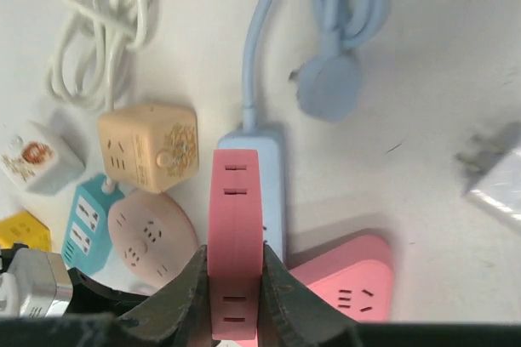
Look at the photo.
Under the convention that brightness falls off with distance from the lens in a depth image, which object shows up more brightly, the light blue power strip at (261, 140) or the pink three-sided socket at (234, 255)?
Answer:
The pink three-sided socket.
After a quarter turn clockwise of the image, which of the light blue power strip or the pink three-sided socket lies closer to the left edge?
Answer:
The pink three-sided socket.
